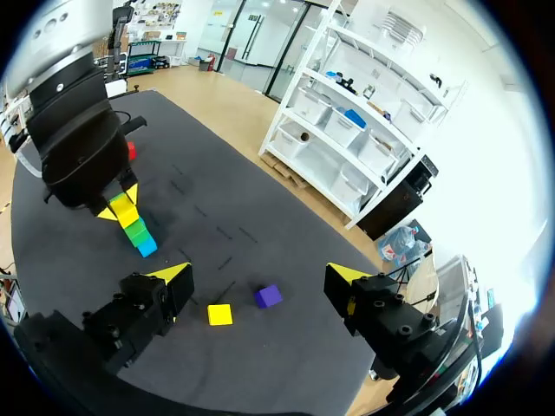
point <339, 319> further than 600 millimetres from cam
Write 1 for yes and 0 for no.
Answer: 0
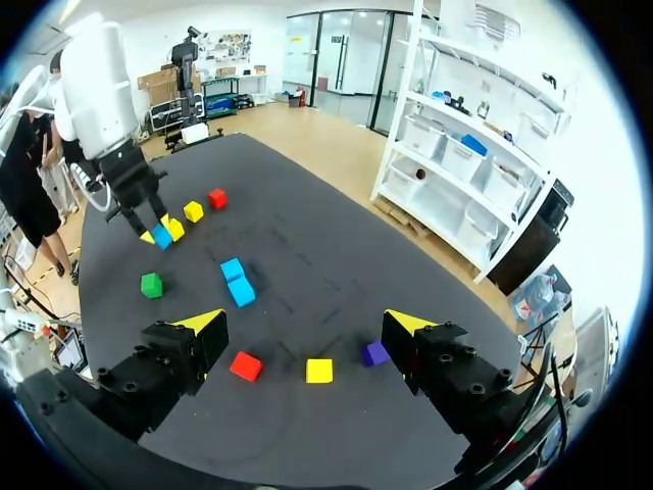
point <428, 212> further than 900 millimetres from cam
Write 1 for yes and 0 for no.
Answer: 1
